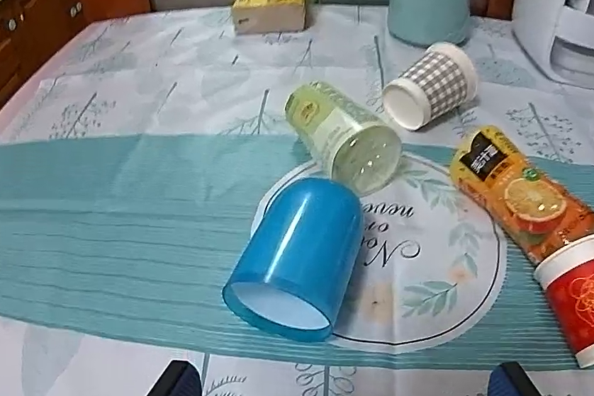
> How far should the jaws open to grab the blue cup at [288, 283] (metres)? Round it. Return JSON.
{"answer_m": 0.07}
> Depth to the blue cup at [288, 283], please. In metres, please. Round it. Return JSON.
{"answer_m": 0.24}
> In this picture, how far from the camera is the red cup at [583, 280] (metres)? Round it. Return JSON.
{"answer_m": 0.26}
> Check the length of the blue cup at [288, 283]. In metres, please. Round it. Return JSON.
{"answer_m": 0.11}
